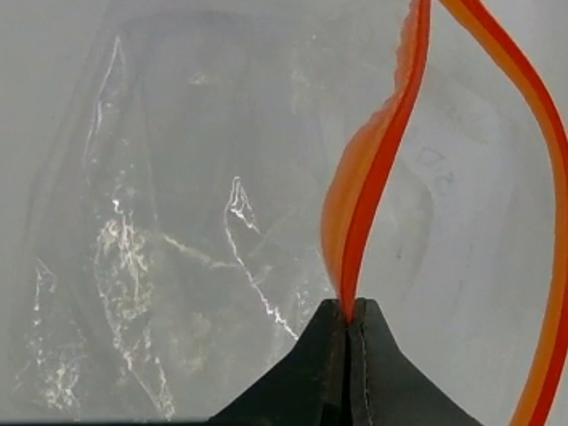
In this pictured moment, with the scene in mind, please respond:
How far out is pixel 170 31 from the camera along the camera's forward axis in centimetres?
36.2

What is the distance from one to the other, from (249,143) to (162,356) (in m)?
0.119

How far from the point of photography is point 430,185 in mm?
301

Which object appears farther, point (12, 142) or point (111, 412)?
point (12, 142)

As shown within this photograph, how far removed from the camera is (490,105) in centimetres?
29.9

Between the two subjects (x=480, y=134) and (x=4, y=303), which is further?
(x=4, y=303)

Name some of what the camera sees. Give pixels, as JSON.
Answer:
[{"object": "clear crinkly zip-top bag", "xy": [153, 251]}]

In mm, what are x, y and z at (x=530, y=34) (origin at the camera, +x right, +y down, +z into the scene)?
(121, -88, 299)

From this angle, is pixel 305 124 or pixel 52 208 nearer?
pixel 305 124

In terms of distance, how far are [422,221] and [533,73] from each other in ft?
0.294

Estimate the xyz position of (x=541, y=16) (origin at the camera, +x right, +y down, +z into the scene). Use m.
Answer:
(0.126, -0.096, 0.299)

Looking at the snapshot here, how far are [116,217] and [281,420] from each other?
287 millimetres

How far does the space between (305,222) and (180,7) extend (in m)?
0.146

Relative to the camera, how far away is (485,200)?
29.2 centimetres

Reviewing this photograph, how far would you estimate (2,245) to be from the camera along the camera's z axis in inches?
14.58

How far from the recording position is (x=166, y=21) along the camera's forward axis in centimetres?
36.4

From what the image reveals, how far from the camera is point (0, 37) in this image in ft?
1.305

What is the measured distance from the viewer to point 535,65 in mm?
296
